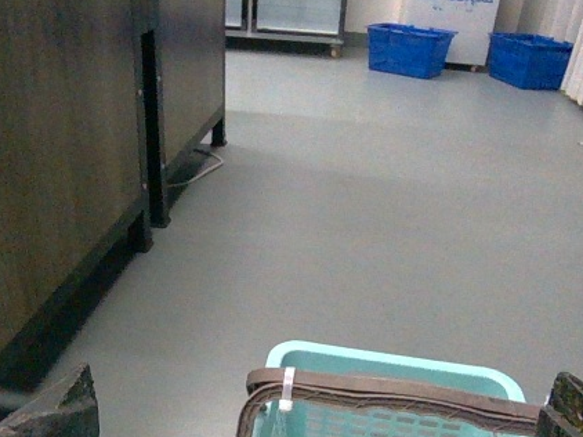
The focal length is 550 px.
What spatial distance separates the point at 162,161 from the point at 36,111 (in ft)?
1.68

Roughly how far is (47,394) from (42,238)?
79.0 cm

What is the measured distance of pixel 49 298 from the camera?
840 millimetres

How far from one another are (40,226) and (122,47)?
1.379 ft

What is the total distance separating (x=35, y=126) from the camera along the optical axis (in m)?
0.77

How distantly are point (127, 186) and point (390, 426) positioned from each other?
0.75m

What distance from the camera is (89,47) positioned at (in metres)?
0.92

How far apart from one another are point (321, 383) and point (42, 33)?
2.039 ft

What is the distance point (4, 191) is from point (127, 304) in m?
0.39

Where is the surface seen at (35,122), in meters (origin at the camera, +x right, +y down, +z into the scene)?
(-0.357, -0.133, 0.766)

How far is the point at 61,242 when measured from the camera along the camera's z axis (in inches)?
34.26

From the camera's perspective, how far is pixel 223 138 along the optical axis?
200.5cm

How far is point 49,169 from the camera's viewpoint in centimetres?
81.5

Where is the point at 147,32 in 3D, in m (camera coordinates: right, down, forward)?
(-0.302, -0.385, 1.174)

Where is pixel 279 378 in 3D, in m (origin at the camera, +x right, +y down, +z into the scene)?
(-0.010, 0.135, 0.458)

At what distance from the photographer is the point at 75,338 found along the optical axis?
3.027 ft

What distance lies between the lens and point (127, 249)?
4.016 ft

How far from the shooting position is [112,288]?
1.07 m
